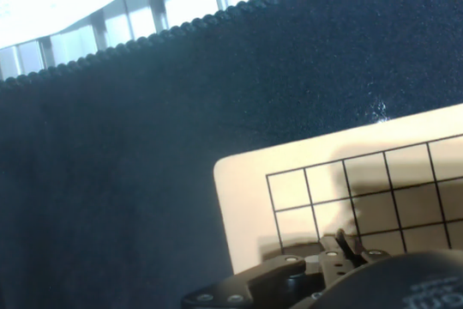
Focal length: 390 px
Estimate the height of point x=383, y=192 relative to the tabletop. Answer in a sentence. Its height is 0.000 metres.
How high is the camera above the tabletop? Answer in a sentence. The camera is at 0.234 metres.
